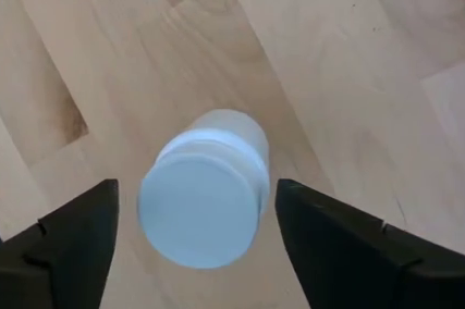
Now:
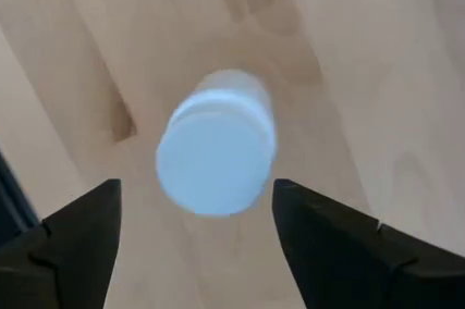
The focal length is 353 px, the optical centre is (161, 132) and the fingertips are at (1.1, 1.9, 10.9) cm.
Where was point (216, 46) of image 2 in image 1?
[157, 33]
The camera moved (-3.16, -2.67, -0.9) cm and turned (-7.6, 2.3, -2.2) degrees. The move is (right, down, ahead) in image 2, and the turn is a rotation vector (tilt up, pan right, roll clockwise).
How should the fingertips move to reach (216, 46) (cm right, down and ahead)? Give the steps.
Same point in image 1: (157, 33)
Lens distortion: small
With the camera's turn undone = (157, 33) rotated by (7.6, -2.3, 2.2) degrees = (147, -20)
Parallax in x = 147 − 216 = -69 px
Pixels from centre = 147 − 161 = -14 px
Depth = (focal length × move right − pixels from centre × move ahead) ÷ parallax = (353 × (-3.16) − (-14) × (-0.9)) ÷ (-69) = (-1115.48 − 12.6) ÷ (-69) = -1128.08 ÷ (-69) = 16.3 cm
Right of the camera = (x − centre x) × depth ÷ focal length = (216 − 161) × 16.3 ÷ 353 = 2.5 cm
Down from the camera = (y − centre y) × depth ÷ focal length = (46 − 132) × 16.3 ÷ 353 = -4.0 cm
Offset = (right, down, depth) − fingertips = (2.5, -4.0, 16.3) − (1.1, 1.9, 10.9) = (1.4, -5.9, 5.4) cm
Between the fingers? no
